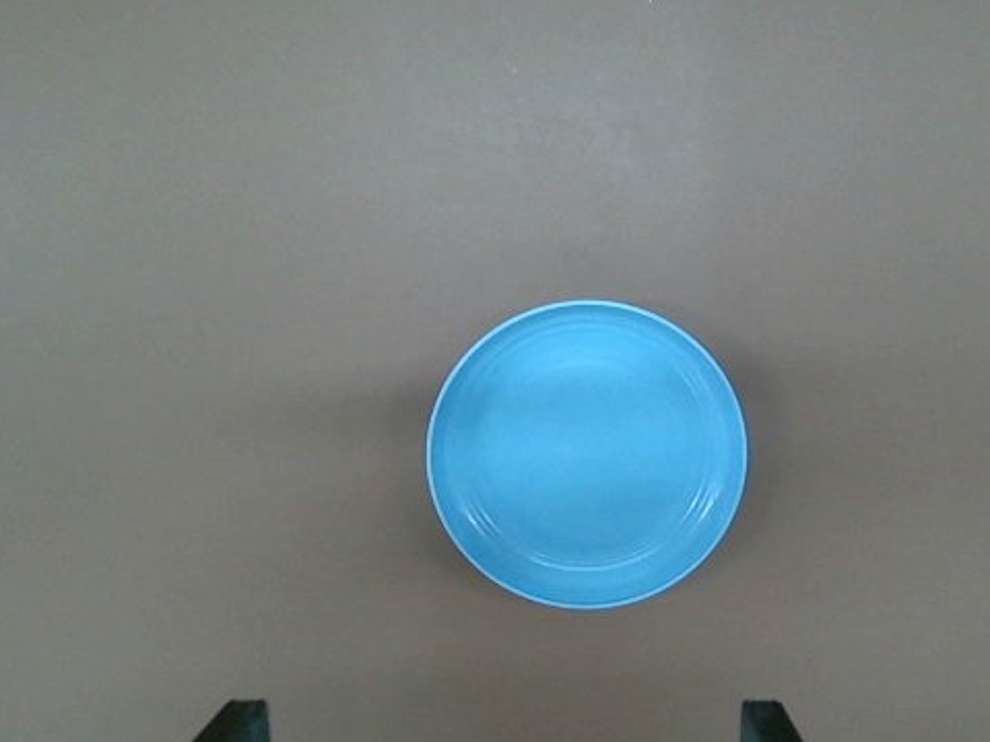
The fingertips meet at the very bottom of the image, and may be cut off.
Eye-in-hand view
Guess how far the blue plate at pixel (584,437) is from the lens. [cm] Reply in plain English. Depth: 51 cm.
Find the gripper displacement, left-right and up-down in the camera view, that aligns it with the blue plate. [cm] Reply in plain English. 3 cm to the right and 2 cm up, then it's aligned.
